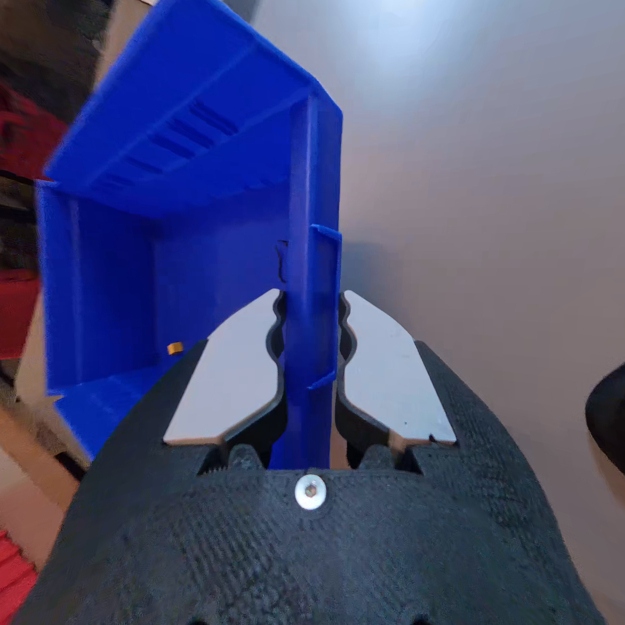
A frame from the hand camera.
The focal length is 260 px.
Question: Given 0.4 m, is the spot at pixel (537, 99) nearer the camera than that?
Answer: Yes.

Question: Please tell me the depth of the spot at pixel (145, 616) as seen from the camera. Answer in m. Leave out the unit.
Answer: 0.037

Question: Camera distance of the spot at pixel (158, 608) in m? Leave out the unit.
Answer: 0.037

Question: What's the distance to the spot at pixel (403, 541) from the camera position in m? Leave out the unit.
Answer: 0.044

Question: For the spot at pixel (541, 249) and the spot at pixel (59, 591), whose distance to the camera is larger?
Answer: spot at pixel (541, 249)

Question: is the spot at pixel (489, 400) further away than 0.34 m from cam
Answer: No.

Question: Next, the distance between the spot at pixel (145, 616) and the spot at pixel (403, 541). Answer in m. Leave out the unit.
Answer: 0.039

